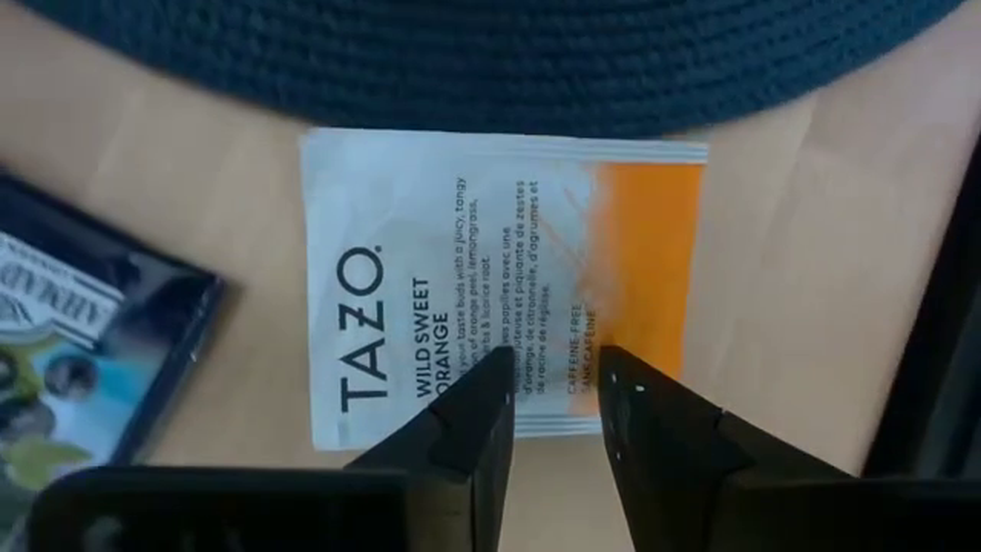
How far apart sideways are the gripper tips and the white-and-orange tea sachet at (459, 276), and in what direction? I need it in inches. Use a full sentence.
The horizontal offset in the image from the tool tip to the white-and-orange tea sachet at (459, 276) is 0.7 inches left.
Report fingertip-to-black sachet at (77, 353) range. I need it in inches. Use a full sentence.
The separation between the fingertips and the black sachet at (77, 353) measures 3.6 inches.
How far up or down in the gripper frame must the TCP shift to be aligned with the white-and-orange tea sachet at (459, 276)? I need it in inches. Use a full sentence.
On the wrist cam picture, the white-and-orange tea sachet at (459, 276) is away from where the fingers aim, vertically, by 0.8 inches up.
